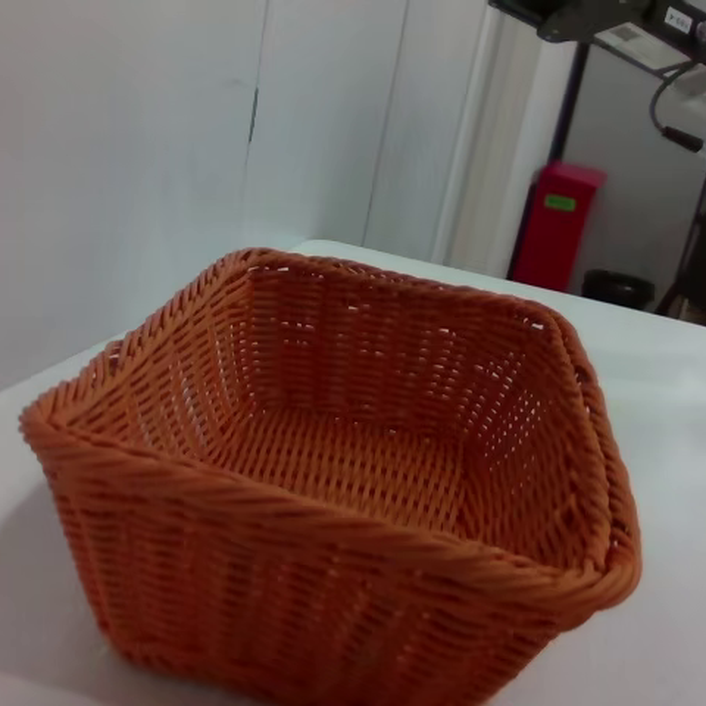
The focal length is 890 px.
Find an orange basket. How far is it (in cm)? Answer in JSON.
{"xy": [339, 486], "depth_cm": 45.2}
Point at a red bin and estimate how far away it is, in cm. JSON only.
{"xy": [556, 222], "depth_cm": 255.8}
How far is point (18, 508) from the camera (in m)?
0.414
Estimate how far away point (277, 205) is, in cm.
82.1
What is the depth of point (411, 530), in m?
0.253
